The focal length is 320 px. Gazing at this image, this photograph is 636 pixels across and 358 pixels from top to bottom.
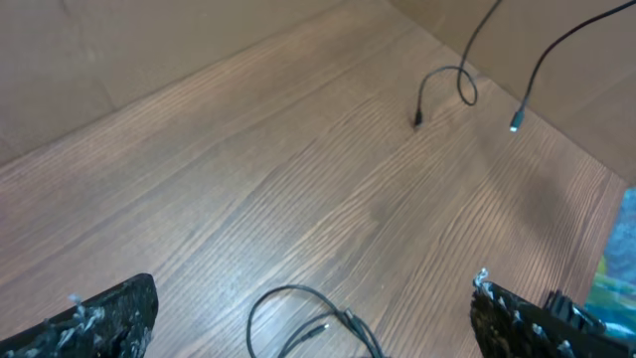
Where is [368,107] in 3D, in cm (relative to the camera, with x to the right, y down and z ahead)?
(10.3, -15.0, 67.9)

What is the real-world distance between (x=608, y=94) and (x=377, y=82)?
19.11 inches

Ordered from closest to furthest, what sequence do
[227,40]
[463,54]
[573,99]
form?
1. [227,40]
2. [573,99]
3. [463,54]

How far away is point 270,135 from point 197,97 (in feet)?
0.506

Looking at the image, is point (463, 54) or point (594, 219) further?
point (463, 54)

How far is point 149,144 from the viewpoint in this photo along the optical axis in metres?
0.531

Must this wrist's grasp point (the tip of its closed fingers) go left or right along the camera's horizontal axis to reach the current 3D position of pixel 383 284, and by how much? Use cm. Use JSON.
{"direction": "right", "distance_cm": 10.1}

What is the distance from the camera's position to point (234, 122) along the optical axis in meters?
0.588

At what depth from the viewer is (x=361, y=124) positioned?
65.2cm

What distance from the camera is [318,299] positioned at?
472 mm

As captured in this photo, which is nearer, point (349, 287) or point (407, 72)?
point (349, 287)

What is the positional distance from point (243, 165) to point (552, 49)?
0.698 m

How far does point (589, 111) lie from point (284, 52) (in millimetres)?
692

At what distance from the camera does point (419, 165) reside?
25.00 inches

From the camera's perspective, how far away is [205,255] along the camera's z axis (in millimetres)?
467

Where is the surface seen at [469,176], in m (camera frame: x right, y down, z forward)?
(0.303, -0.006, 0.649)

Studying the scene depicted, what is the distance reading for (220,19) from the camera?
580mm

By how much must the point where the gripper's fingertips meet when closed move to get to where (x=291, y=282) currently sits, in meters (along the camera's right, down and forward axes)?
(-0.039, 0.118, 0.380)

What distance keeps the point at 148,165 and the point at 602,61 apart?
2.909 feet

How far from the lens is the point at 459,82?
787 mm

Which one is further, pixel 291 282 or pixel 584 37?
pixel 584 37

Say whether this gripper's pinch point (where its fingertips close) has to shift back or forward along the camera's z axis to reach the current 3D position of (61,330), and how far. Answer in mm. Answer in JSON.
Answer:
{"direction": "back", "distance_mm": 34}

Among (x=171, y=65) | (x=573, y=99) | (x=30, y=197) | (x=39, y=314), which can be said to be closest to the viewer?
(x=39, y=314)

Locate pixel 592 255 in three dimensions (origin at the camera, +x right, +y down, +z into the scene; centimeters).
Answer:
(53.5, 14.8, 62.5)

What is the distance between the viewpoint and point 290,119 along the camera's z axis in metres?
0.618

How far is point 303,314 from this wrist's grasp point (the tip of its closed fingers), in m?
0.396

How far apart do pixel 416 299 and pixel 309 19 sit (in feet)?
2.163
